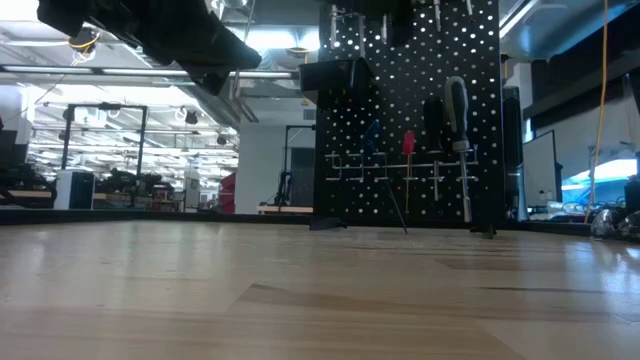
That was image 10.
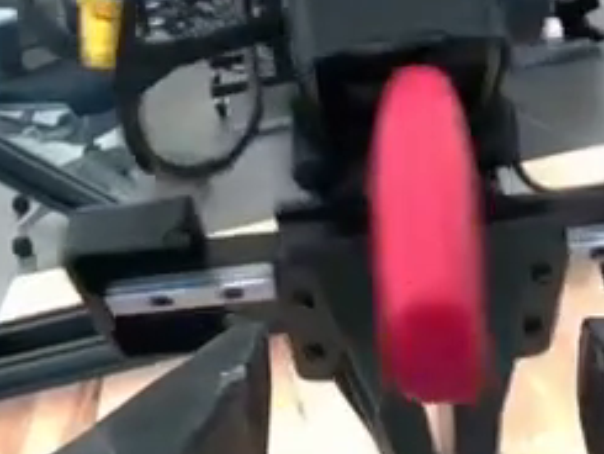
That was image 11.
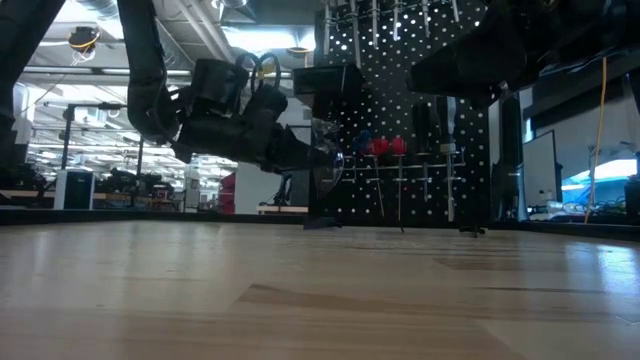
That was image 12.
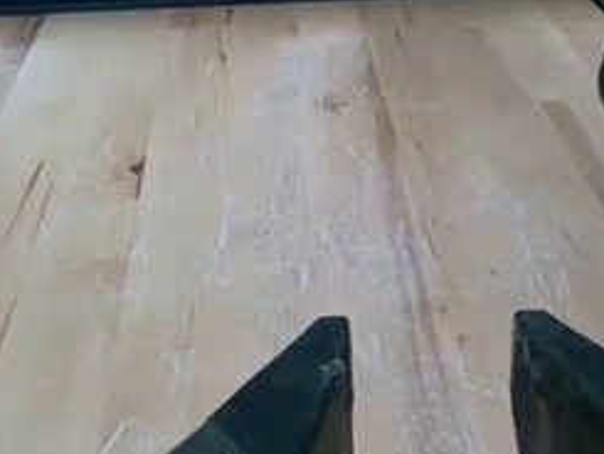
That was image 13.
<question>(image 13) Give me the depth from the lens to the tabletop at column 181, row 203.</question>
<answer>Roughly 0.388 metres from the viewpoint.</answer>
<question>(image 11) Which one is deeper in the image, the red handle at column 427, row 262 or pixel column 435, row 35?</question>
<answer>My answer is pixel column 435, row 35.</answer>
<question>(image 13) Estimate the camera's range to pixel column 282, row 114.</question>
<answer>About 0.453 metres.</answer>
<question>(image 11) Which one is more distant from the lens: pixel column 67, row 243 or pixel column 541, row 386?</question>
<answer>It's pixel column 541, row 386.</answer>
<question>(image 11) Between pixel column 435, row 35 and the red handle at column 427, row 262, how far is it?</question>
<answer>Approximately 0.077 metres.</answer>
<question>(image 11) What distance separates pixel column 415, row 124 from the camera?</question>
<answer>I'd estimate 0.136 metres.</answer>
